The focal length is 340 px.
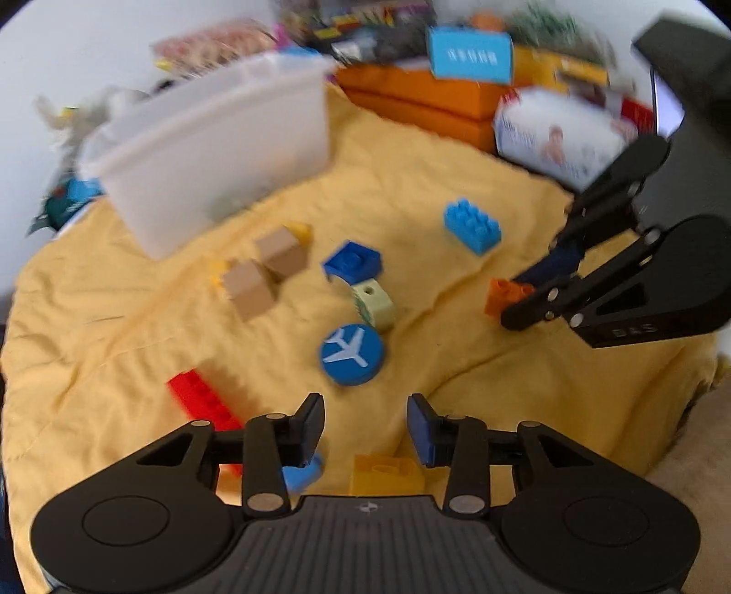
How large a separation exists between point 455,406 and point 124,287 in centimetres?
32.3

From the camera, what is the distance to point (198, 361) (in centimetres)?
21.9

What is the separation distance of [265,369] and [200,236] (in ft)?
0.63

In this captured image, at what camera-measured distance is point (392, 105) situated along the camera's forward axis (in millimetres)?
427

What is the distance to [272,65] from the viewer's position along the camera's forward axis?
1.113ft

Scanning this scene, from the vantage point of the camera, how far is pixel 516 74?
33.4 cm

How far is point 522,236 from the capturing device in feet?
0.81

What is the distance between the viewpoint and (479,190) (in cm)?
29.8

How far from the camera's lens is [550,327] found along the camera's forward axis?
20.0 centimetres

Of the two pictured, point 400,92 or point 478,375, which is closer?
point 478,375

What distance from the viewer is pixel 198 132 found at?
9.44 inches

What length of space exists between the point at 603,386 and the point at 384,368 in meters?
0.14

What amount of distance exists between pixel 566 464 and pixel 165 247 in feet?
1.19

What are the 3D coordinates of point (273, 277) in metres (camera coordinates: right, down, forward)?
(-0.070, -0.036, 0.253)

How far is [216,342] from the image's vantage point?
228mm

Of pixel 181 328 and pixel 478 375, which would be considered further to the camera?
pixel 181 328

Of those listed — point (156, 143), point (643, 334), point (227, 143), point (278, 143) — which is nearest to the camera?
point (643, 334)

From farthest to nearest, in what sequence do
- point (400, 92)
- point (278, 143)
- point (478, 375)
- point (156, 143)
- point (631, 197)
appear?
point (400, 92) → point (278, 143) → point (156, 143) → point (478, 375) → point (631, 197)

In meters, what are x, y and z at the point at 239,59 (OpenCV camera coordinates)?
(-0.229, -0.481, 0.448)

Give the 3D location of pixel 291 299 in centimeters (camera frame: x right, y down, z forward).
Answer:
(-5.4, -1.8, 24.7)

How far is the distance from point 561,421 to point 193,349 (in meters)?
0.24

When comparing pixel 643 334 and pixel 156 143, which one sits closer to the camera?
pixel 643 334

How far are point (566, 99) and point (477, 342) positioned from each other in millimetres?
327
